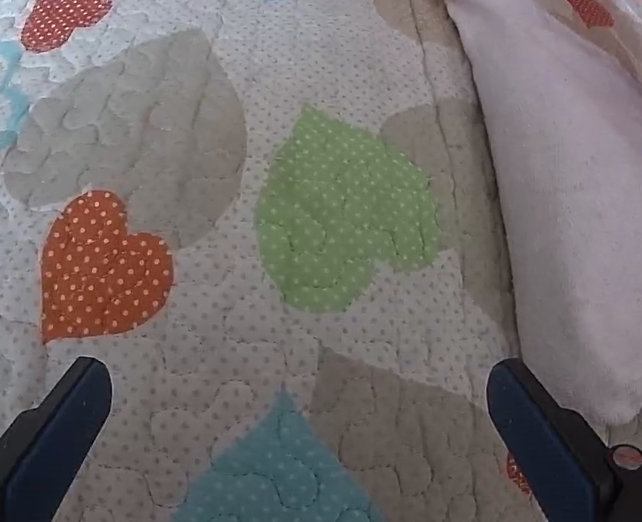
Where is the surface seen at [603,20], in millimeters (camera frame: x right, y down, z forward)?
(297, -240, 343)

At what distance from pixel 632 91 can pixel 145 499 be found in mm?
383

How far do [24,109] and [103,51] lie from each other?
0.05 metres

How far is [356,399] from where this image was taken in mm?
153

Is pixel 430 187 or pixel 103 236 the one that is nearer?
pixel 103 236

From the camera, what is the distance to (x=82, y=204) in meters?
0.16

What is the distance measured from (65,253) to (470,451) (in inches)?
6.77

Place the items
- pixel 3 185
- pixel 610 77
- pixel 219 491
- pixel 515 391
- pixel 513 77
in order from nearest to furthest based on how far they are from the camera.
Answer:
pixel 515 391 → pixel 219 491 → pixel 3 185 → pixel 513 77 → pixel 610 77

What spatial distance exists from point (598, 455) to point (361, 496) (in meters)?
0.09

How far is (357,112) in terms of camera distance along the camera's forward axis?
8.19 inches

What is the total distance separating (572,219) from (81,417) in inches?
7.14

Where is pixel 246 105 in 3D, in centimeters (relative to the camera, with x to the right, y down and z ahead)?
(-3.5, -7.3, 19.8)

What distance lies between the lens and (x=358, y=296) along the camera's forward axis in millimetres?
169

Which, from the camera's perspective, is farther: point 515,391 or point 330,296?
point 330,296

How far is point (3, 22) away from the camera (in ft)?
0.62

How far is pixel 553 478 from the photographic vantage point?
74 millimetres

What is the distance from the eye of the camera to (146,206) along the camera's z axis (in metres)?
0.17

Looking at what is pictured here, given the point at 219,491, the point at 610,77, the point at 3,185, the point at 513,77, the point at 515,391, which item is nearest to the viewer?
the point at 515,391

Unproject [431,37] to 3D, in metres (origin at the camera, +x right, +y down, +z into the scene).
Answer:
(0.070, -0.137, 0.245)

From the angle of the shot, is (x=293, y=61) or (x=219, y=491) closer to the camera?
(x=219, y=491)

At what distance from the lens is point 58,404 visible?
8.1 cm

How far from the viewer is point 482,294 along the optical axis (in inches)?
7.16

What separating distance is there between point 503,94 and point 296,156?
0.11 metres
